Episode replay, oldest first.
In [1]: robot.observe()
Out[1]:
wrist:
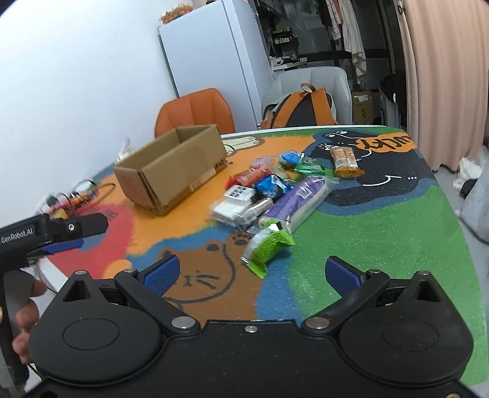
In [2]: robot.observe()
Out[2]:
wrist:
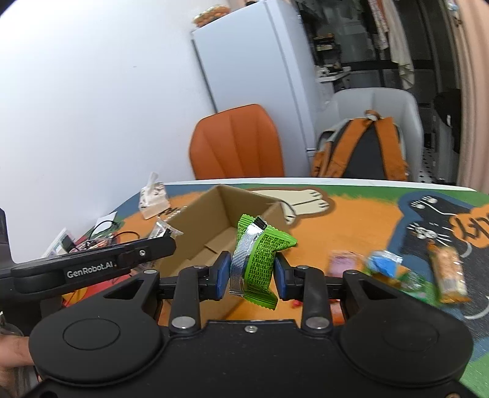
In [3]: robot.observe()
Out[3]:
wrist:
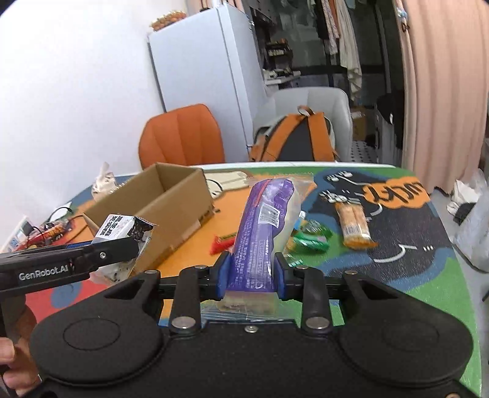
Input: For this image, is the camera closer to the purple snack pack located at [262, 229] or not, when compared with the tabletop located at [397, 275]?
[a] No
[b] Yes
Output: b
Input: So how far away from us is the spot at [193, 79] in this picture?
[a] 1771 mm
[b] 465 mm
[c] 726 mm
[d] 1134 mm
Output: d
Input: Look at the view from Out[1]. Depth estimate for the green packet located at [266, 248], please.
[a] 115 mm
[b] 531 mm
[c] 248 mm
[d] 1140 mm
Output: c
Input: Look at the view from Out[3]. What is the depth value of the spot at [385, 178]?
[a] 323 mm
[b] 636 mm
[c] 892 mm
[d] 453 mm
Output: d
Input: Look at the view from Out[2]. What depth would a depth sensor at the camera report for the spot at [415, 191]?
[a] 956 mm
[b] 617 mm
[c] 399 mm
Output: c
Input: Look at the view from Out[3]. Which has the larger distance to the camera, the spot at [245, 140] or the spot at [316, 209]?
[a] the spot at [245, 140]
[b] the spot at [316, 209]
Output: a
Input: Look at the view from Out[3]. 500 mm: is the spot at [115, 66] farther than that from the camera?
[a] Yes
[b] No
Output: a
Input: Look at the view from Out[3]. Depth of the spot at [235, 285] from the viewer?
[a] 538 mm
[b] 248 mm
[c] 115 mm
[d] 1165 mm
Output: c
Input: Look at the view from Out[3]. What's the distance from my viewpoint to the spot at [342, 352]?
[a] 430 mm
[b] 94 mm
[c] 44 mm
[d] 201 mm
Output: c
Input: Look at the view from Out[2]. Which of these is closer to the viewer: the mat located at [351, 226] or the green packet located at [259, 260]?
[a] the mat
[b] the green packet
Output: b
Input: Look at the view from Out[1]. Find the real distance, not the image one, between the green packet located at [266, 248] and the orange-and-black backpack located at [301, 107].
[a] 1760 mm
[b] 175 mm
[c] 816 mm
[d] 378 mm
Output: c
